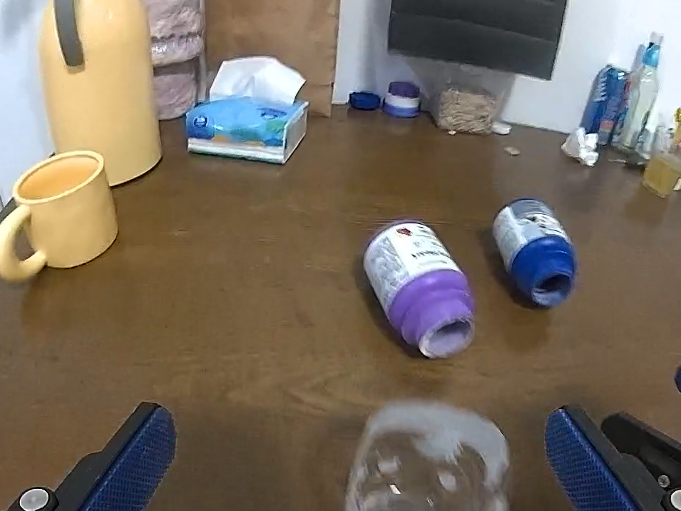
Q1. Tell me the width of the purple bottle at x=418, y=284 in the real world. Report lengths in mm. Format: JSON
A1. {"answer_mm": 59}

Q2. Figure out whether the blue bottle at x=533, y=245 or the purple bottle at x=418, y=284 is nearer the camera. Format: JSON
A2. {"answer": "purple bottle"}

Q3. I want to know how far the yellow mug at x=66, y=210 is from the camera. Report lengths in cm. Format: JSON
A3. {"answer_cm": 31.0}

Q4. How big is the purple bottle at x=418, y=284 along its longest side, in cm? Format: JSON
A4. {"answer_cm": 10.5}

